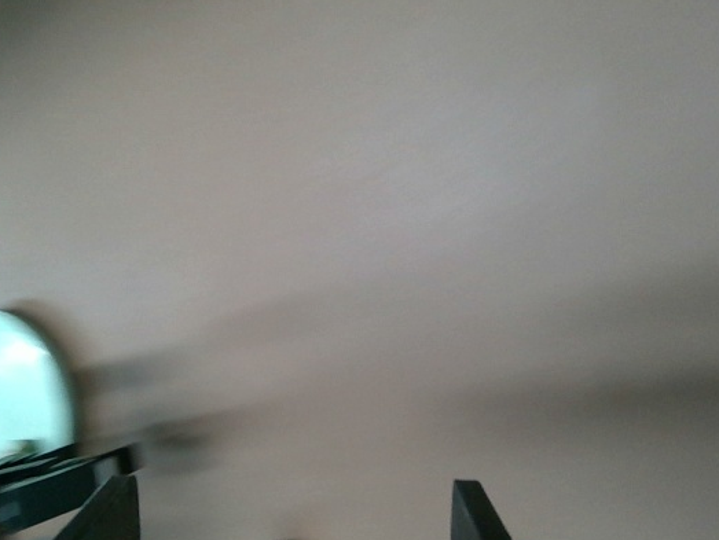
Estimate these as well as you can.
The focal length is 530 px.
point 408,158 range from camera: 35.1 cm
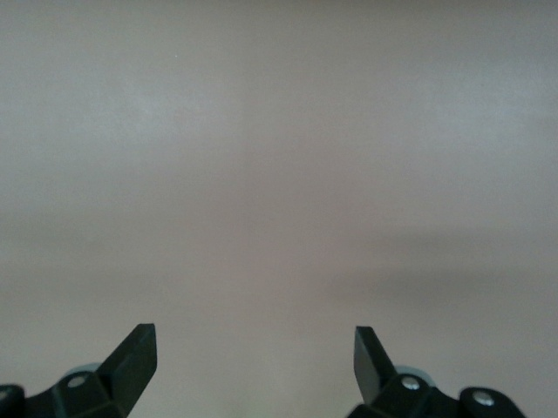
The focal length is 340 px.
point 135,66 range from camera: 53.8 cm
